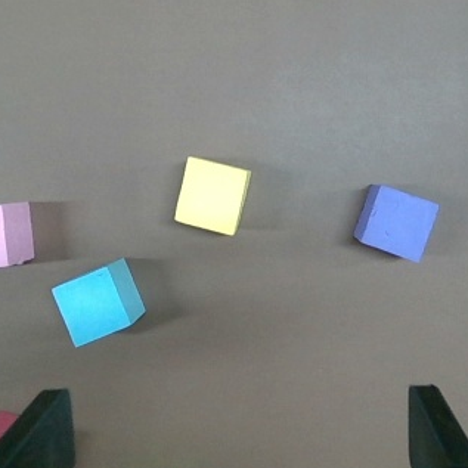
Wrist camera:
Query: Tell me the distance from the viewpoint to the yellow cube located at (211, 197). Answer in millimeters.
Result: I'd estimate 536 millimeters.
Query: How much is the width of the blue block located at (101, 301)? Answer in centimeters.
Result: 7.3 centimeters, roughly.
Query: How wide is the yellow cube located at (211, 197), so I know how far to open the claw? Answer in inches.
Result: The yellow cube located at (211, 197): about 2.3 inches.
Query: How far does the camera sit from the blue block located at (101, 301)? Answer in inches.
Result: That's 21.1 inches.
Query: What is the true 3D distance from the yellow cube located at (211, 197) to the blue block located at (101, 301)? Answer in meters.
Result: I'd say 0.144 meters.
